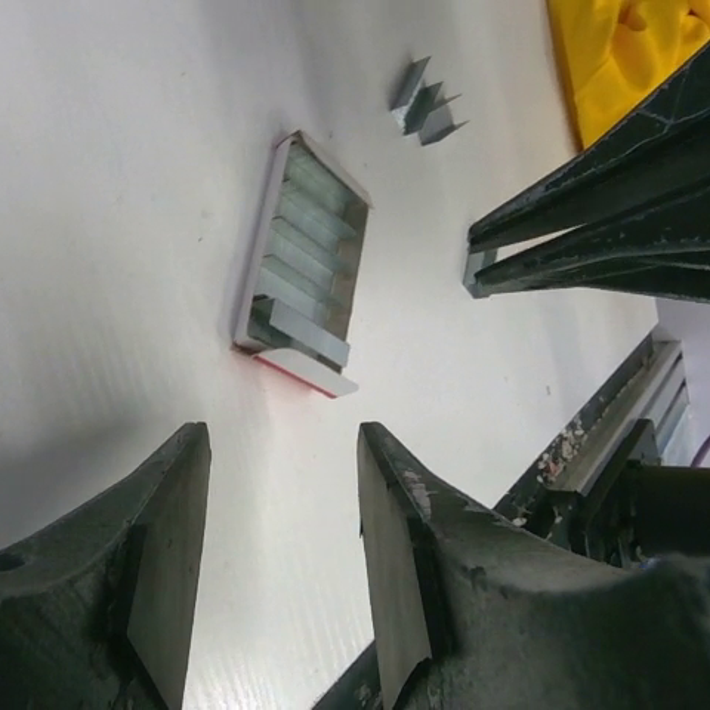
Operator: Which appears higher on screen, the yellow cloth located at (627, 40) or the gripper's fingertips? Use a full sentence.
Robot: In the image, the yellow cloth located at (627, 40) appears higher than the gripper's fingertips.
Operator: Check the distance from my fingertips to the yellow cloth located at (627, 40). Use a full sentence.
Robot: The Euclidean distance from the gripper fingertips to the yellow cloth is 14.9 in.
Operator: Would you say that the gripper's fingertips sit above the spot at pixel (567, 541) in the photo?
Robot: Yes.
